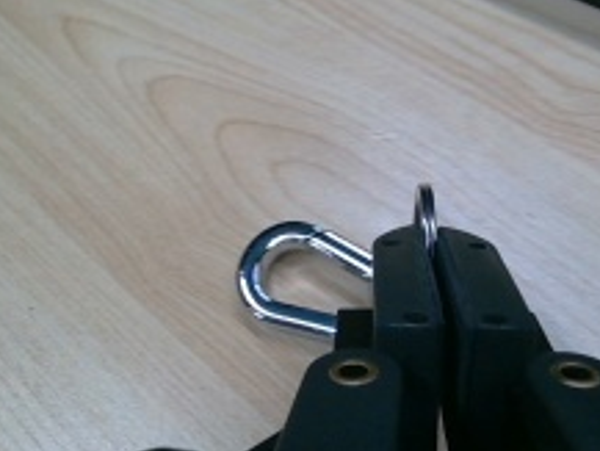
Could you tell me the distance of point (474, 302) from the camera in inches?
3.13

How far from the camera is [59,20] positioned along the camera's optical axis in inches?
7.99

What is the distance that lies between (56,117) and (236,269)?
0.254 ft

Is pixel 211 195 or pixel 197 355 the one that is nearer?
pixel 197 355

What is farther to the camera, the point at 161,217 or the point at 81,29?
the point at 81,29

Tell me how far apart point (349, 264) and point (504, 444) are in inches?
2.42

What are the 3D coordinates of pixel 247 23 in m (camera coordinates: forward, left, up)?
(0.185, 0.015, 0.060)

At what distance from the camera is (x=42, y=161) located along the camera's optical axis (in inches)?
6.71

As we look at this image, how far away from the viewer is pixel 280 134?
158 mm

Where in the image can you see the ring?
(424, 206)

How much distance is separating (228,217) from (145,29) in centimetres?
7.9

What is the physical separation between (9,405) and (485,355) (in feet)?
0.344

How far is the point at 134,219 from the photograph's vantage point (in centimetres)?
15.3

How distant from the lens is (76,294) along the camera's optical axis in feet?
0.474

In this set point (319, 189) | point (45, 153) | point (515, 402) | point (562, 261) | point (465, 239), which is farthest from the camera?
point (45, 153)

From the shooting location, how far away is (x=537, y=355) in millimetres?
73

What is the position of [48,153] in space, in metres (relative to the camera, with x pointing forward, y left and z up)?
(0.172, 0.066, 0.019)

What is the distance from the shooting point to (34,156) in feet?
0.565
